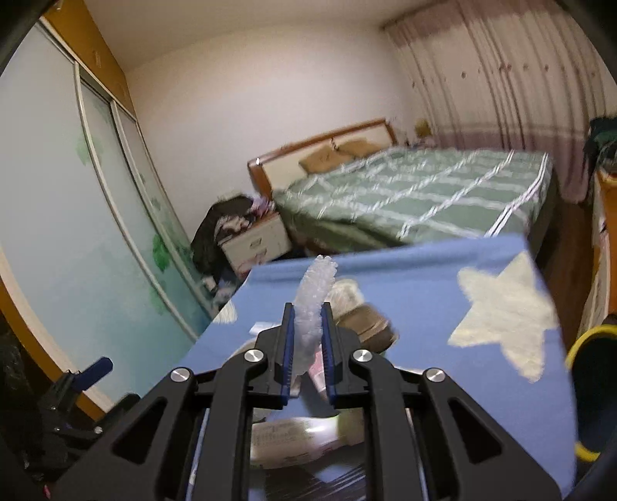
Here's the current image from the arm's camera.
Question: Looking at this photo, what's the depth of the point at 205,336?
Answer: ~444 millimeters.

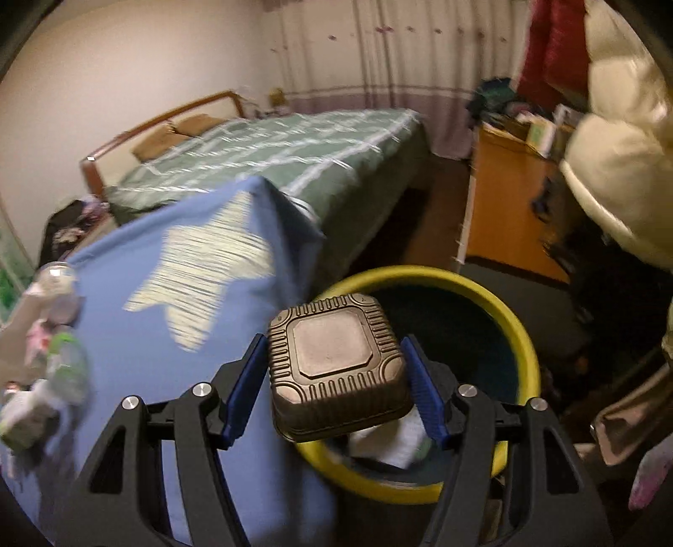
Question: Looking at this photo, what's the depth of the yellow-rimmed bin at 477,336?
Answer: ~258 millimeters.

